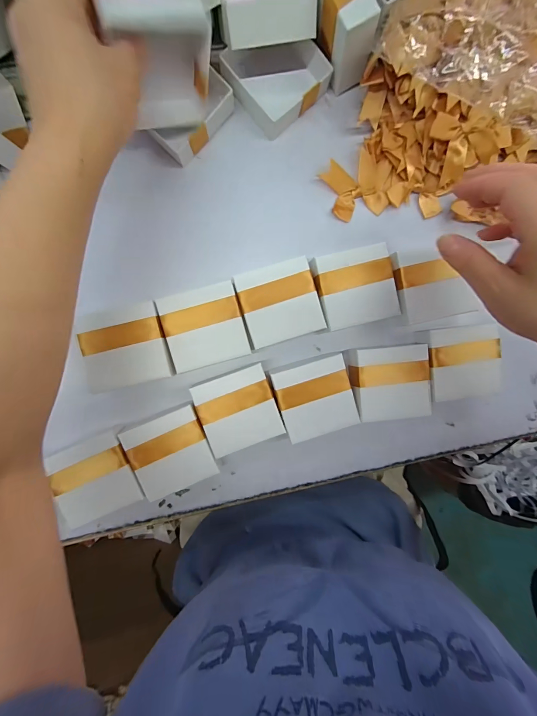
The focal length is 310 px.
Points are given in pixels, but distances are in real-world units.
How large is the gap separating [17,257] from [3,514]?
127 mm

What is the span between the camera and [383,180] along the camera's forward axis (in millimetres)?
303

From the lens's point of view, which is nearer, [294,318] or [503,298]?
[503,298]

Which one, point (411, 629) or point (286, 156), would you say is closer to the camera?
point (411, 629)

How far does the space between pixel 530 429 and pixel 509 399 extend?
42 millimetres

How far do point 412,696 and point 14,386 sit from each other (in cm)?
27.1

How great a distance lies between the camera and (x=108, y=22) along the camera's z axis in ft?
0.625

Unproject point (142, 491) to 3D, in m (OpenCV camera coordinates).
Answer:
(-0.114, 0.122, 0.283)

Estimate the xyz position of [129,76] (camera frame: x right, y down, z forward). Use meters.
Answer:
(-0.083, -0.168, 0.186)

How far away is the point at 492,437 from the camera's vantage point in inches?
13.26

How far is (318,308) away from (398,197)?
13.4 cm

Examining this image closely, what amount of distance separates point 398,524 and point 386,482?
0.063 meters

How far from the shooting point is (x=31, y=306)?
0.167m

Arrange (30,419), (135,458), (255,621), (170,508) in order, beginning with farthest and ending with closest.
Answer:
1. (170,508)
2. (135,458)
3. (255,621)
4. (30,419)

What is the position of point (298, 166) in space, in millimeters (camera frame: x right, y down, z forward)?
(29, -185, 301)

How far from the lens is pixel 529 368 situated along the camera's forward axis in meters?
0.330

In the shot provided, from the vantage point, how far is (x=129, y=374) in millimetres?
275

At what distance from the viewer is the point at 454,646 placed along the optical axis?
18.2cm

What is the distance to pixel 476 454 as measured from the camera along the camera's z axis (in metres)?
0.624

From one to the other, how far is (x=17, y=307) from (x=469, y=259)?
0.266 metres

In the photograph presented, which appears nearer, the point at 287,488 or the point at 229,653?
the point at 229,653

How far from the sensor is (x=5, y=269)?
0.510ft

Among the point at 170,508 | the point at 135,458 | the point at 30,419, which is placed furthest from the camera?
the point at 170,508
